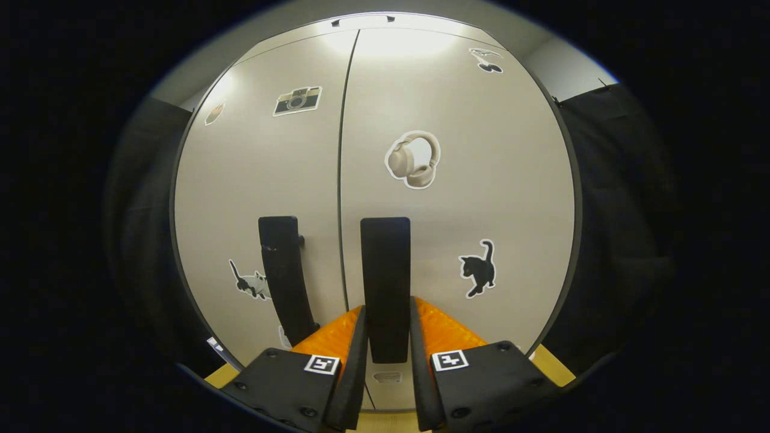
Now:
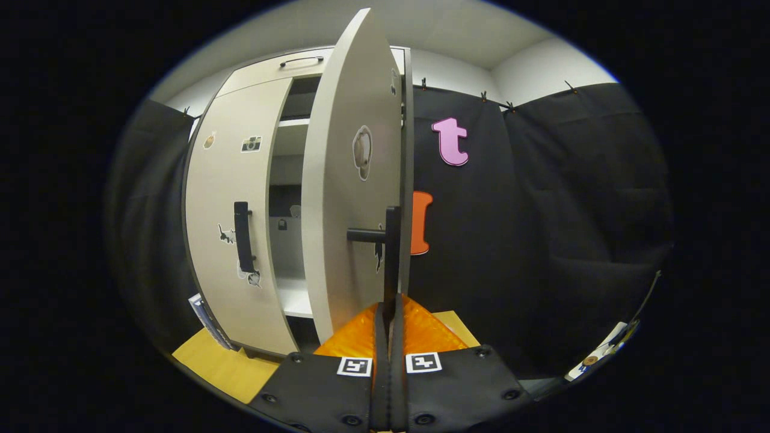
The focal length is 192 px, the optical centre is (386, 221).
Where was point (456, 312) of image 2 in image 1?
hidden
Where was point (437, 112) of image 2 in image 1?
hidden
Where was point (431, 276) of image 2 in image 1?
hidden
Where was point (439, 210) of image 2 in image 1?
hidden
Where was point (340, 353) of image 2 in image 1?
on the gripper
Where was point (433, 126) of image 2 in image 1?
hidden
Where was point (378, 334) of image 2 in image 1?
on the gripper
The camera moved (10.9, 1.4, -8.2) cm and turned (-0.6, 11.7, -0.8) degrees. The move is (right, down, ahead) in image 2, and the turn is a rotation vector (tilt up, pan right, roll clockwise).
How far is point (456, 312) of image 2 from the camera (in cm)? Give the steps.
In image 1: hidden, so can't triangulate
Depth by eye ≈ 85.3 cm
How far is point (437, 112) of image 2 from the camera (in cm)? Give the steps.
In image 1: hidden, so can't triangulate
Depth by eye ≈ 78.4 cm
